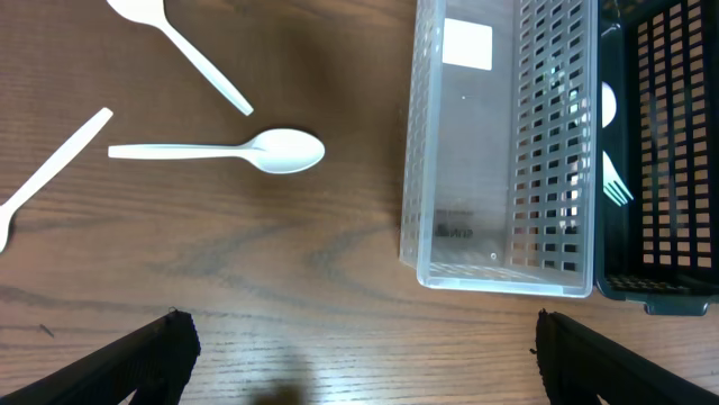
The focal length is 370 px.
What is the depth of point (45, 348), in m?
0.263
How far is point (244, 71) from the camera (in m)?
0.309
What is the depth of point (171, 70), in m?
0.297
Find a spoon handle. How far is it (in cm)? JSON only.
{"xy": [214, 74], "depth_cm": 30.1}
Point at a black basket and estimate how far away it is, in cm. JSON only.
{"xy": [657, 234], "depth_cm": 33.4}
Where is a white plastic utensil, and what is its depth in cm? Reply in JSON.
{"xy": [83, 135], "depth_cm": 28.0}
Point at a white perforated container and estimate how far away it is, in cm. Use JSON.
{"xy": [498, 213], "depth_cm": 34.2}
